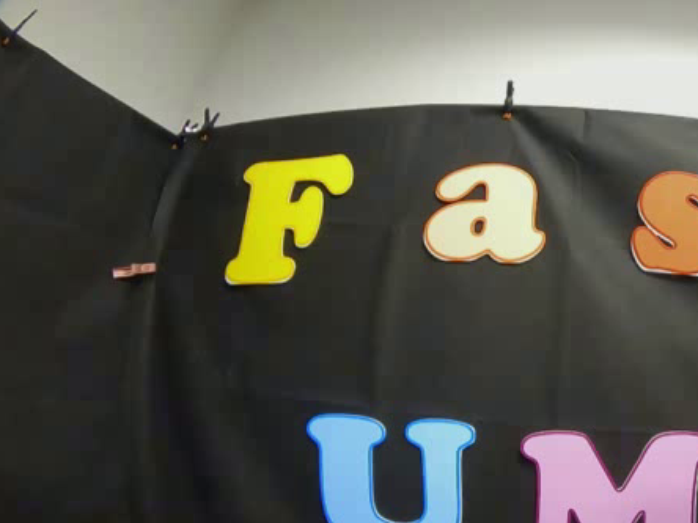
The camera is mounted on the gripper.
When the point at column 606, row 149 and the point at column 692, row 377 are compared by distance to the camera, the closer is the point at column 692, row 377.
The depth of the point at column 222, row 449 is 99.7 cm.
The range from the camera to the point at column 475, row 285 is 93.2 cm.
